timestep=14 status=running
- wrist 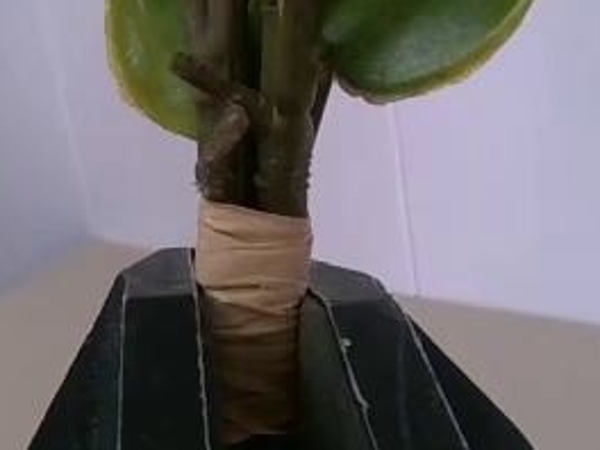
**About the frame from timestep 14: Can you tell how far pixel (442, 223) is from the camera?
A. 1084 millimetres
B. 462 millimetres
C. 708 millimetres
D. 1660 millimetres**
C

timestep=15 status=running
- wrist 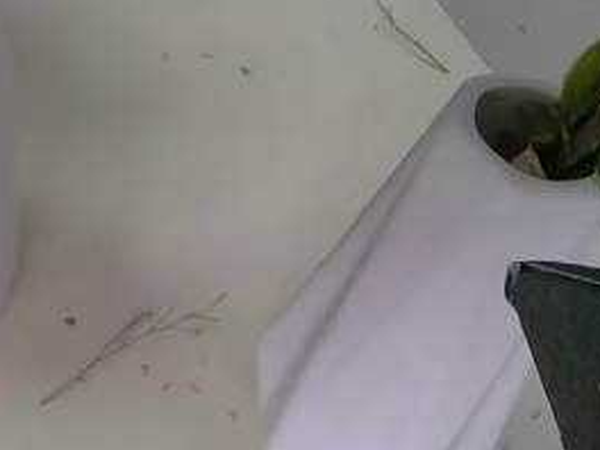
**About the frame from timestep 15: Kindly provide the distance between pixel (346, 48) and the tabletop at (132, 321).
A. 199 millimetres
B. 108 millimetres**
A

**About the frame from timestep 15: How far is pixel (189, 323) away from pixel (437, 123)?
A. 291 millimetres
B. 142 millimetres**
B

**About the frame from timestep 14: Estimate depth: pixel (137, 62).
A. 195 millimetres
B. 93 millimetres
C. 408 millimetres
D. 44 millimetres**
B

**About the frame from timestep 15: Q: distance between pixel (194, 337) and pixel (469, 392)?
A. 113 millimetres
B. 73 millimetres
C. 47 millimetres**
A

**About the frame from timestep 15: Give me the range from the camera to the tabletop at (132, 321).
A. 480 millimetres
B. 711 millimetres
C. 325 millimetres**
C

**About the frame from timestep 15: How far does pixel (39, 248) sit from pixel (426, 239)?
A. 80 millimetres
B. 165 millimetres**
B

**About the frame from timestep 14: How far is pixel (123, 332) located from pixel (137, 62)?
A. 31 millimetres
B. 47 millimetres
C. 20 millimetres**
A

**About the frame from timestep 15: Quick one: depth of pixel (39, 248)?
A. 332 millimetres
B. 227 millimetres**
A

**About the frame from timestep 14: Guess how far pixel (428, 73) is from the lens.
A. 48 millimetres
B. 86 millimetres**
B

